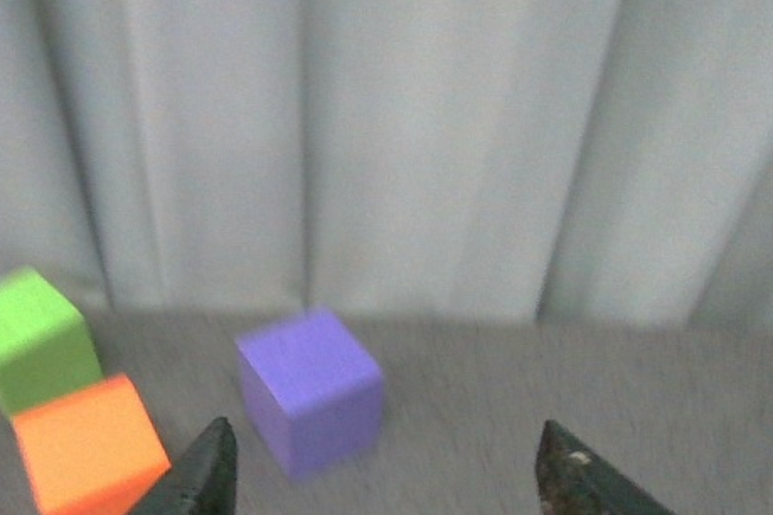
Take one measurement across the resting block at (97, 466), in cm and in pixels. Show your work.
Physical size ≈ 5.9 cm
Edge pixels: (34, 496), (158, 438)
Size in pixels = sqrt((158 - 34)^2 + (496 - 438)^2) = 137 px
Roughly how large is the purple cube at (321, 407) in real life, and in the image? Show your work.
Physical size ≈ 8.5 cm
Edge pixels: (282, 321), (344, 457)
Size in pixels = sqrt((344 - 282)^2 + (457 - 321)^2) = 149 px
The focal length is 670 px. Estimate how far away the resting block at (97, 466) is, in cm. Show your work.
Depth = focal length * physical size / size in pixels = 670 * 5.9 / 137 = 28.9 cm
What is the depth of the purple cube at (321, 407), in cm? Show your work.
Depth = focal length * physical size / size in pixels = 670 * 8.5 / 149 = 38.2 cm
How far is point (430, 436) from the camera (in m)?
0.41
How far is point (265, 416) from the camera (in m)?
0.38
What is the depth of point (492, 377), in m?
0.45
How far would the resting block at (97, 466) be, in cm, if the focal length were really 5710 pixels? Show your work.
Depth = focal length * physical size / size in pixels = 5710 * 5.9 / 137 = 245.9 cm
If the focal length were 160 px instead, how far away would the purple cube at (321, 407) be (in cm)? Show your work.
Depth = focal length * physical size / size in pixels = 160 * 8.5 / 149 = 9.1 cm
